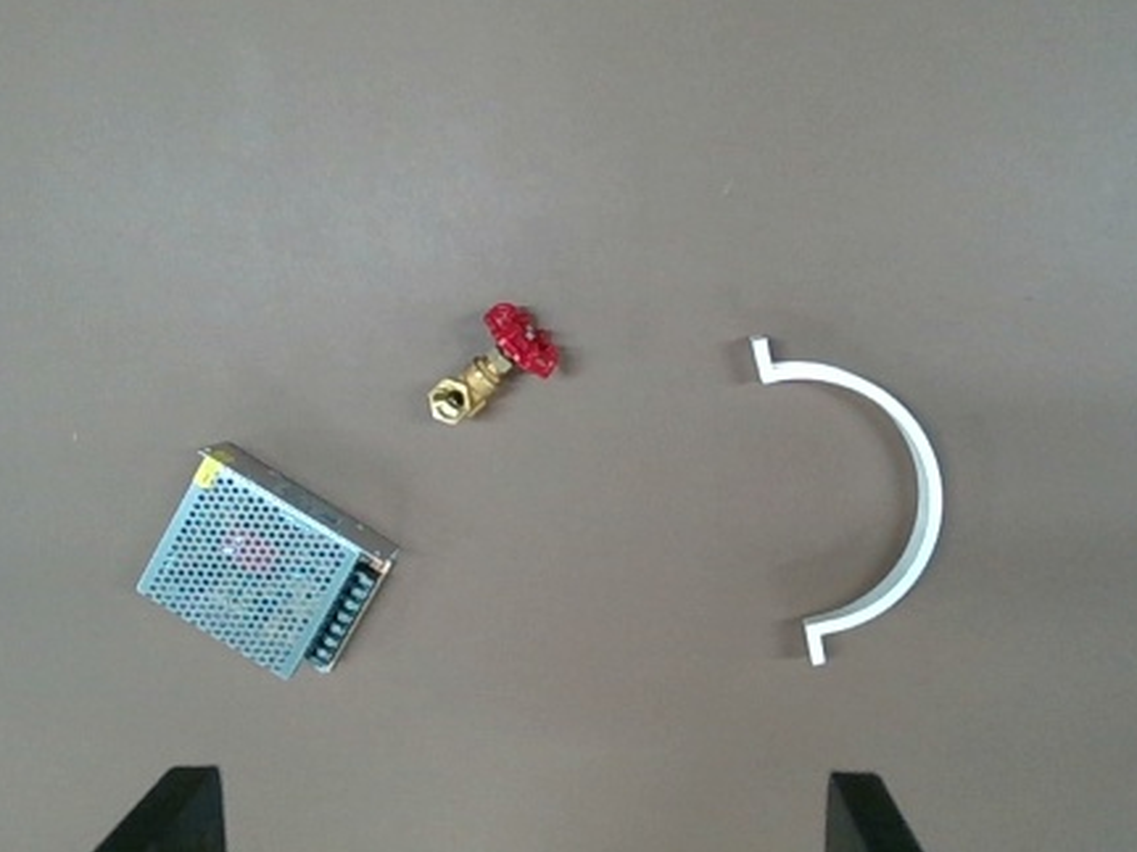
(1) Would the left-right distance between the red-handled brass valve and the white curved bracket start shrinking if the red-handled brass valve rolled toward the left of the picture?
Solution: No.
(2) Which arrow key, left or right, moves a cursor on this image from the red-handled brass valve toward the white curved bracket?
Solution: Right.
